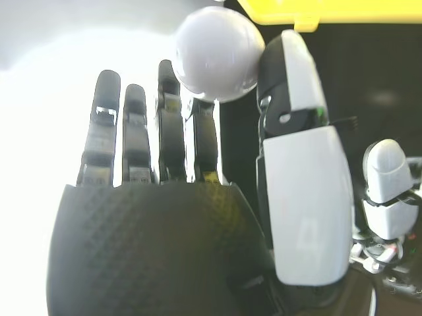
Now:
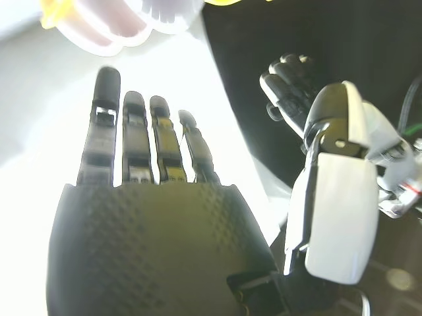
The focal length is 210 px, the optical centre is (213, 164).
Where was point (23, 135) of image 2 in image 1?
[7, 49]
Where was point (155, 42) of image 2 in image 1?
[177, 29]
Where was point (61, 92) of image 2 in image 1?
[70, 28]
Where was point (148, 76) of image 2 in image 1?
[159, 54]
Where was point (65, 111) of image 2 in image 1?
[65, 47]
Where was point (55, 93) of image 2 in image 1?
[62, 26]
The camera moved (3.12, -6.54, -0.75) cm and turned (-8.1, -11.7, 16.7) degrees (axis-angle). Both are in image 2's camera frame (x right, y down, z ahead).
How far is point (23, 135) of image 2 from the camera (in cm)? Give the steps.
Match in image 1: (7, 49)
Lens distortion: too large to triangulate
Depth ≈ 27.8 cm
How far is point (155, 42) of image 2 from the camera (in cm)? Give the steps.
Match in image 1: (177, 29)
Lens distortion: small
Corrected for the turn = (177, 29) rotated by (8.1, 11.7, -16.7) degrees = (174, 0)
Shift in y = 0 − 42 = -42 px
Pixels from centre = 0 − 164 = -164 px
Depth = (focal length × move down − pixels from centre × move ahead) / shift = (210 × (-6.54) − (-164) × (-0.75)) / (-42) = (-1373.4 − 123) / (-42) = -1496.4 / (-42) = 35.6 cm
